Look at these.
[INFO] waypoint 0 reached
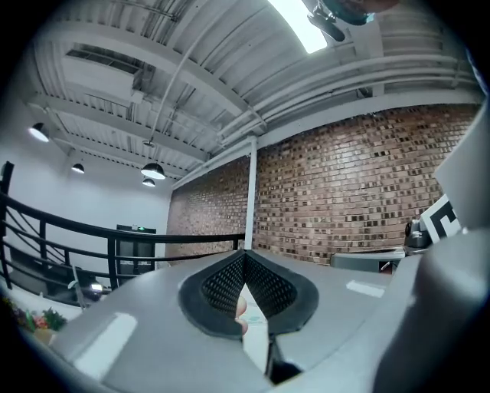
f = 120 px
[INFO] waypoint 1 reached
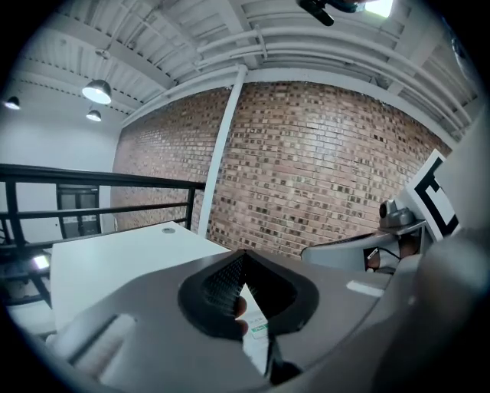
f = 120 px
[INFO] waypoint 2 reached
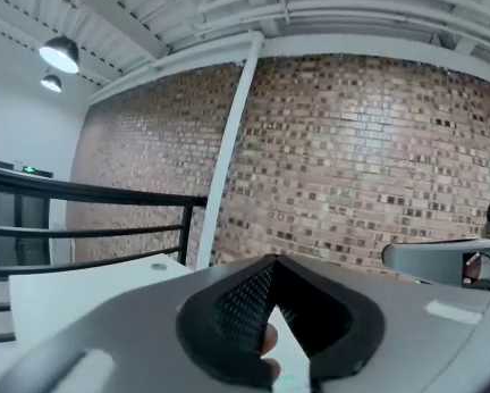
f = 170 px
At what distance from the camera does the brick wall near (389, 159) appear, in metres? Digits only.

0.86

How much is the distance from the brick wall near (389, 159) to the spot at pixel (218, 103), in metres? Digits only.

1.53

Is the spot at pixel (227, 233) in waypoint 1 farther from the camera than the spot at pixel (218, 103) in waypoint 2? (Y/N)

N

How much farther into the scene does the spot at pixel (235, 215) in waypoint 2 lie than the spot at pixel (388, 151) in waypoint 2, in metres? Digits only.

0.50

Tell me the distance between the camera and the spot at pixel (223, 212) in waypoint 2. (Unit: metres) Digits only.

1.41

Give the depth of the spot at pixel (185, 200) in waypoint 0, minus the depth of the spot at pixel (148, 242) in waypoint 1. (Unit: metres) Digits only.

3.39

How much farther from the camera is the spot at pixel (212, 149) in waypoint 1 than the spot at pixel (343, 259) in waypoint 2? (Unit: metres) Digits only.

0.31

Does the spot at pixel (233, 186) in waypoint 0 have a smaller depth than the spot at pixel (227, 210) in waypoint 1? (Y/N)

N

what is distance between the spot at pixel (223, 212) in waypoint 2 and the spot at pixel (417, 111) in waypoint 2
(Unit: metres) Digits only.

1.68

